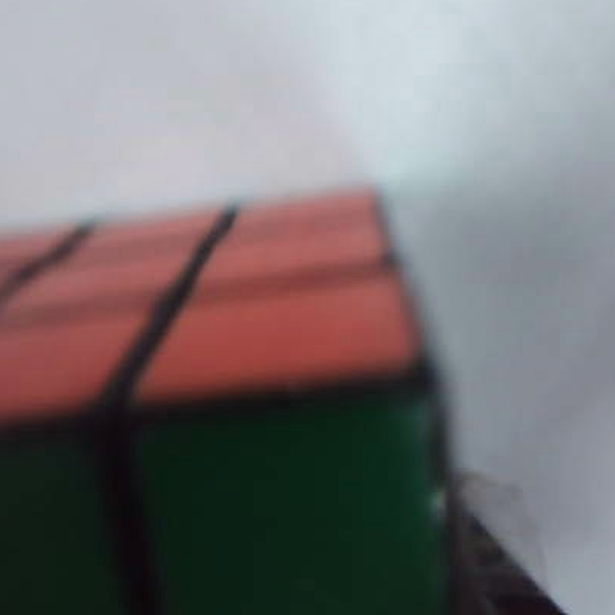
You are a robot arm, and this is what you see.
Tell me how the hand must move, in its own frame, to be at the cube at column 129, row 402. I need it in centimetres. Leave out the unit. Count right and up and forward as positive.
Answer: -0.1, 4.6, -2.6
